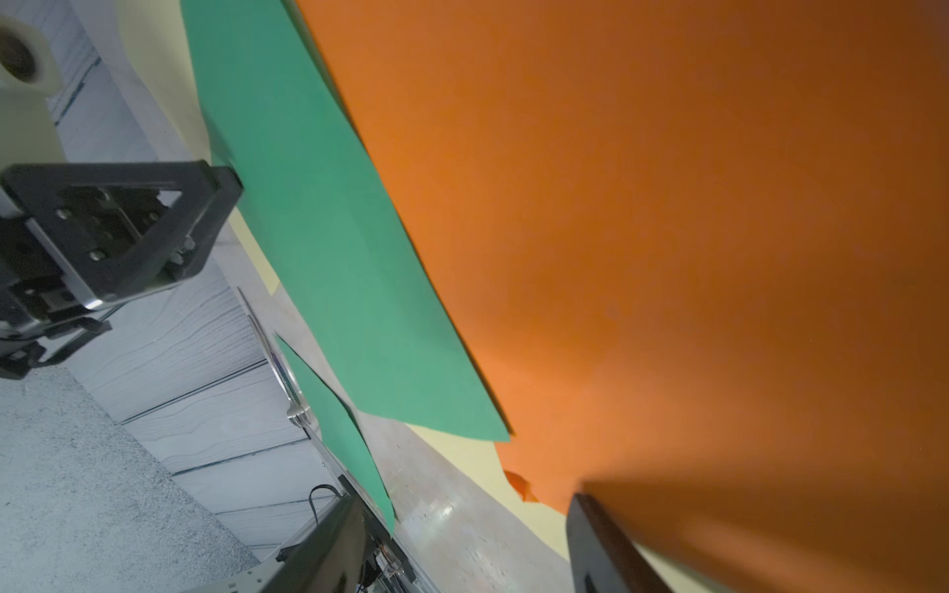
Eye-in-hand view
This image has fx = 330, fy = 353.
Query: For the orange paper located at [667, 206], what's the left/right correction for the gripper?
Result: Right by 27 millimeters.
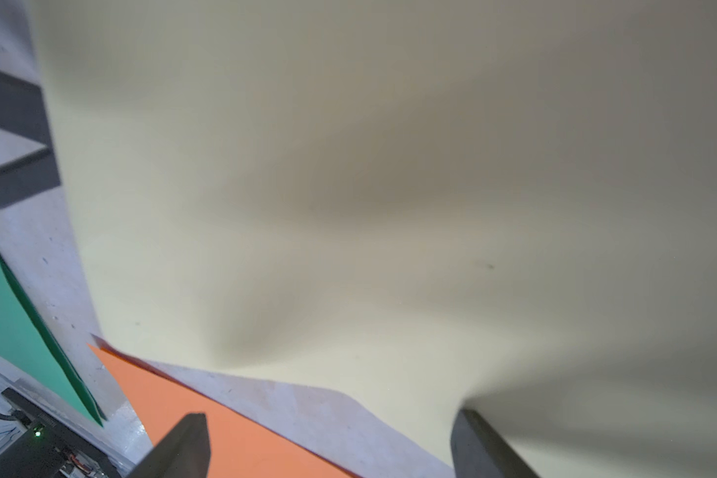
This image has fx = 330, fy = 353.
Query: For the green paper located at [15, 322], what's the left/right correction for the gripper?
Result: Left by 241 millimeters.
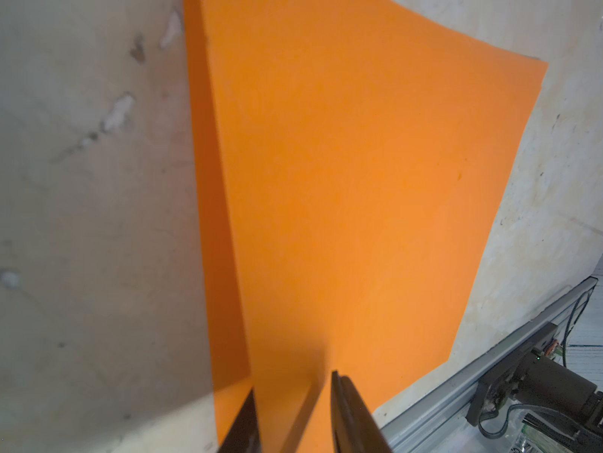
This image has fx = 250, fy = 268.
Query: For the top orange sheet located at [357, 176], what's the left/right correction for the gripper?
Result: Right by 22 millimeters.
